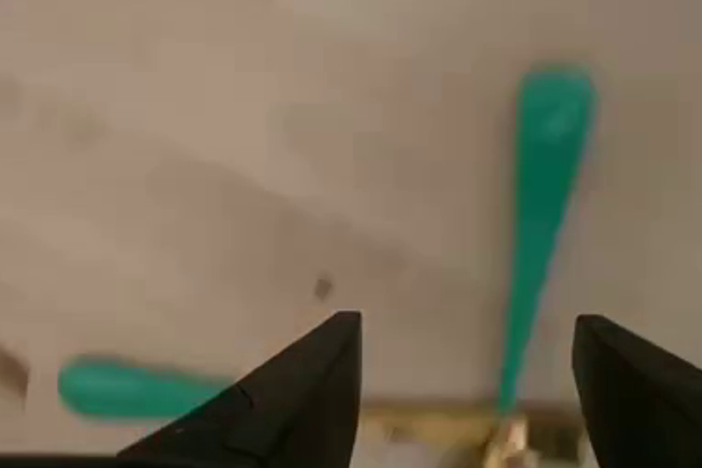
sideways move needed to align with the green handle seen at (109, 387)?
left 0.113m
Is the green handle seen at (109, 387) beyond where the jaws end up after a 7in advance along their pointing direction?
no
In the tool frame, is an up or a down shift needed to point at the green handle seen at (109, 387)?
down
